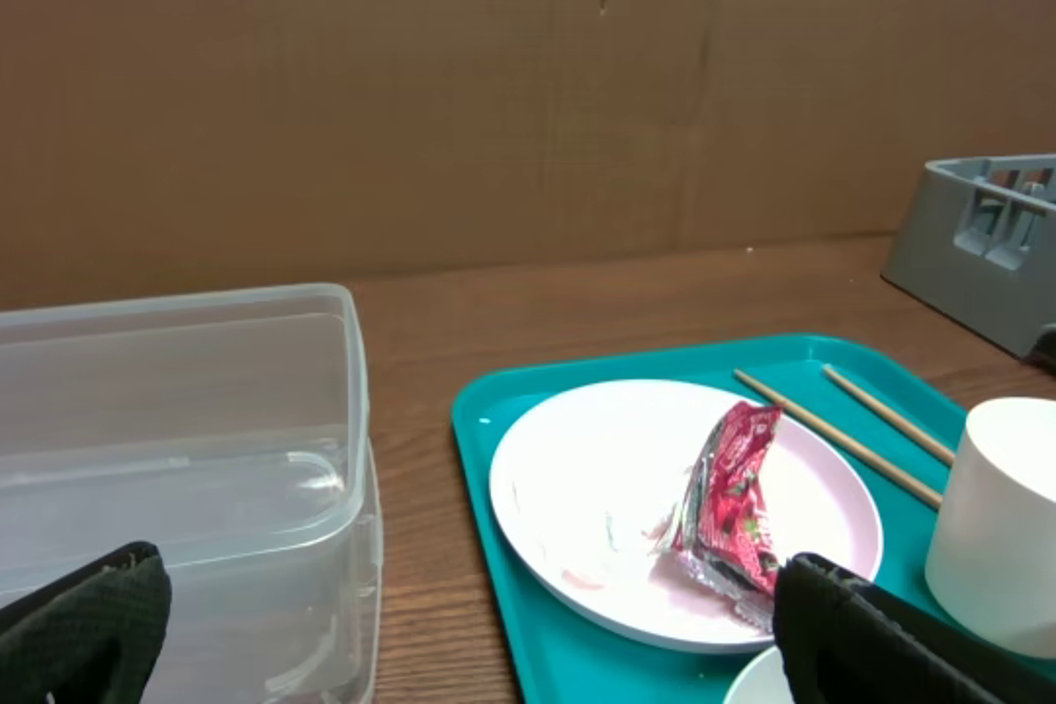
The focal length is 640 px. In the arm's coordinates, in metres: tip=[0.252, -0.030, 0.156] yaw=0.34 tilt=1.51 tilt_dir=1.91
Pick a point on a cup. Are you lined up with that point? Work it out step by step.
Cup: at (1013, 548)
Spot straight below the gripper: below the picture
Error right in the picture: about 0.200 m
Error up in the picture: about 0.102 m
Picture right, in the arm's axes = (cos(yaw), sin(yaw)) = (cos(0.34), sin(0.34)) = (0.943, 0.333)
Picture up, in the arm's axes = (-sin(yaw), cos(yaw)) = (-0.333, 0.943)
Move = error right * picture right + error up * picture up = 0.200 * (0.943, 0.333) + 0.102 * (-0.333, 0.943) = (0.155, 0.163) m
Target = tip + move = (0.252, -0.030) + (0.155, 0.163) = (0.407, 0.133) m
Length of the move = sqrt(0.155^2 + 0.163^2) = 0.225 m
Lined up (within 0.02 m)? 0.225 >= 0.02, so no
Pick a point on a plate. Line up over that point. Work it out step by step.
Plate: at (597, 452)
Spot straight below the gripper: below the picture
Error right in the picture: about 0.069 m
Error up in the picture: about 0.221 m
Picture right, in the arm's axes = (cos(yaw), sin(yaw)) = (cos(0.34), sin(0.34)) = (0.943, 0.333)
Picture up, in the arm's axes = (-sin(yaw), cos(yaw)) = (-0.333, 0.943)
Move = error right * picture right + error up * picture up = 0.069 * (0.943, 0.333) + 0.221 * (-0.333, 0.943) = (-0.009, 0.231) m
Target = tip + move = (0.252, -0.030) + (-0.009, 0.231) = (0.243, 0.201) m
Length of the move = sqrt((-0.009)^2 + 0.231^2) = 0.231 m
Lined up already (within 0.02 m)? 0.231 >= 0.02, so no
